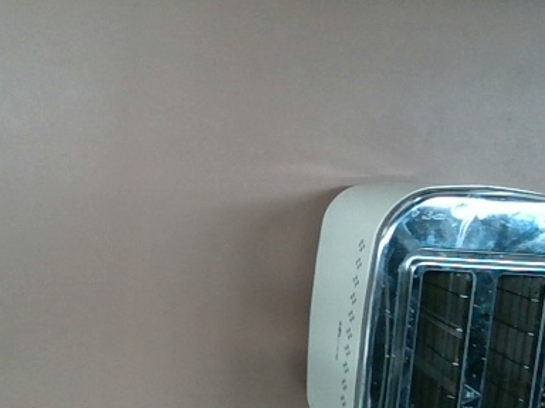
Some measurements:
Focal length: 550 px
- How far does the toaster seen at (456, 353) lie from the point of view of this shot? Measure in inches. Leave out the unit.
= 15.7
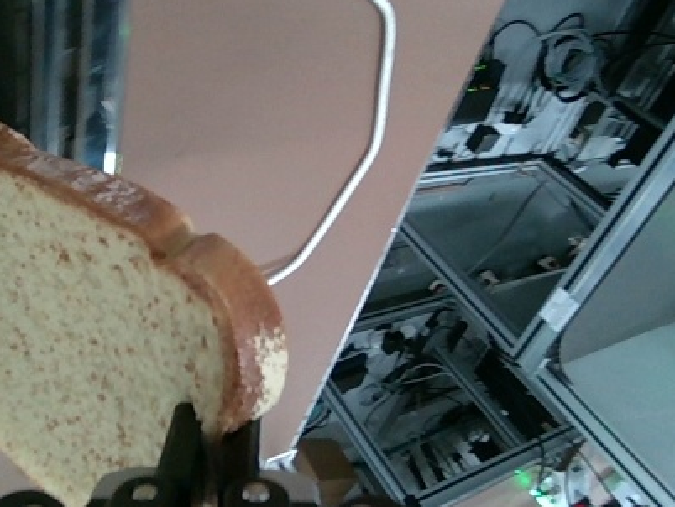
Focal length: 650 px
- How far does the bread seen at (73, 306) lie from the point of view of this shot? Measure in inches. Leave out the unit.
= 6.2
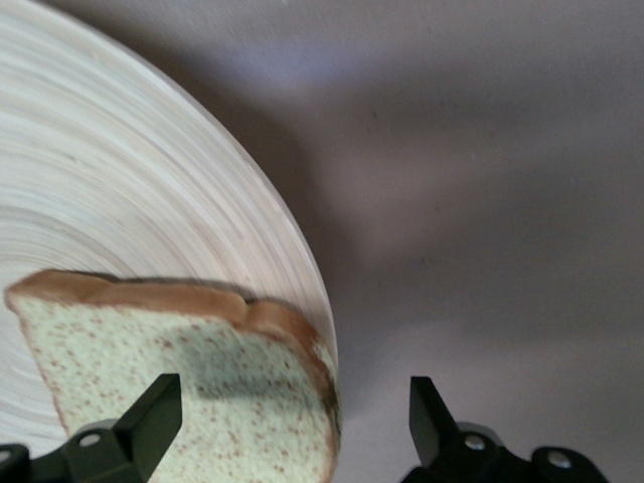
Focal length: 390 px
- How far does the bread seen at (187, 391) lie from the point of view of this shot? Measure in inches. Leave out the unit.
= 6.3
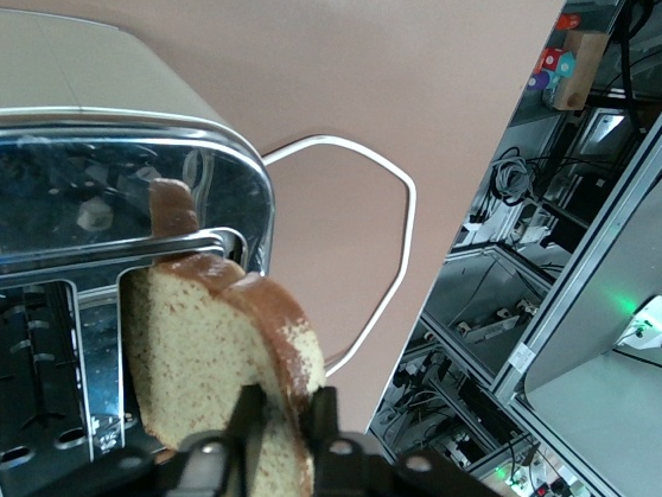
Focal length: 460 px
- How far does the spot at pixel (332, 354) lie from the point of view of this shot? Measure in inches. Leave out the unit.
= 25.8
